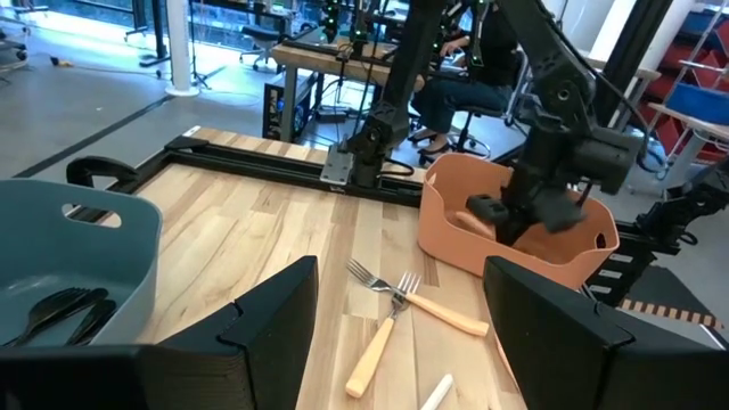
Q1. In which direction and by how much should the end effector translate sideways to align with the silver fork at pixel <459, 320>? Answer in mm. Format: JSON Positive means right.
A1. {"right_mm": 103}

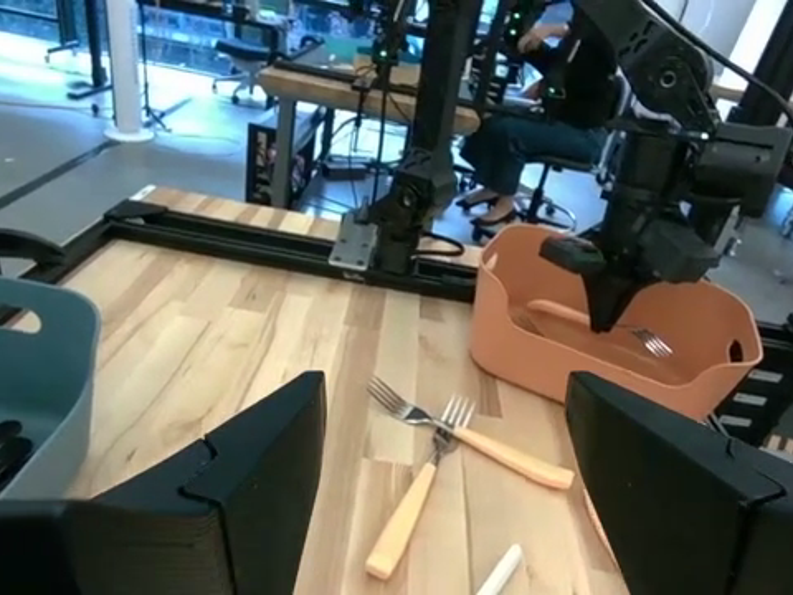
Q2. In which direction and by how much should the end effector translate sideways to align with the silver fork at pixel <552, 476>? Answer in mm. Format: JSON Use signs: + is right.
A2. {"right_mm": 120}

